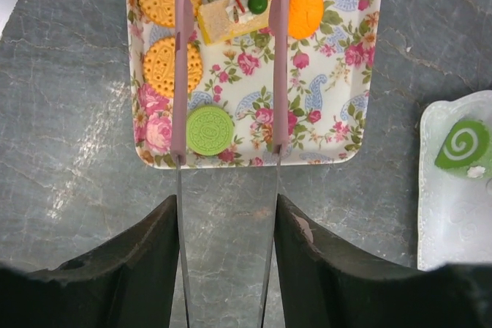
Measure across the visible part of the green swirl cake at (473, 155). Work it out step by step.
True size ≈ 5.4 cm
Edges: (463, 177), (488, 126)
Size in the image = √((488 − 463)² + (177 − 126)²) = 57 px
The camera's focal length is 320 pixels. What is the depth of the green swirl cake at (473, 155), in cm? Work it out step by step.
Distance from the camera = focal length × true size ÷ size in the image = 320 × 5.4 ÷ 57 = 30.3 cm
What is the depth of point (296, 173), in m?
0.319
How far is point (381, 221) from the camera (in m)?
0.357
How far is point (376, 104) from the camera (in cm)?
31.8
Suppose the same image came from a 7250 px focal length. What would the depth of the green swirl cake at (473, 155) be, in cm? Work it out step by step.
Distance from the camera = focal length × true size ÷ size in the image = 7250 × 5.4 ÷ 57 = 686.8 cm
